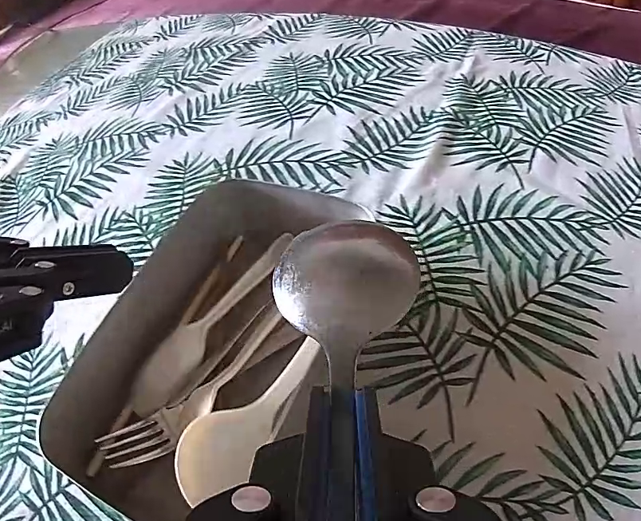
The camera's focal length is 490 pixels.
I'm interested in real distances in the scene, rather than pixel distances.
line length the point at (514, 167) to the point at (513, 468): 24.6 cm
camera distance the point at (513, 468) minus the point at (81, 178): -21.9 cm
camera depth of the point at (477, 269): 31.4 cm
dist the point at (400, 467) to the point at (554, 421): 19.3 cm
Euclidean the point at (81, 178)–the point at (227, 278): 22.9 cm
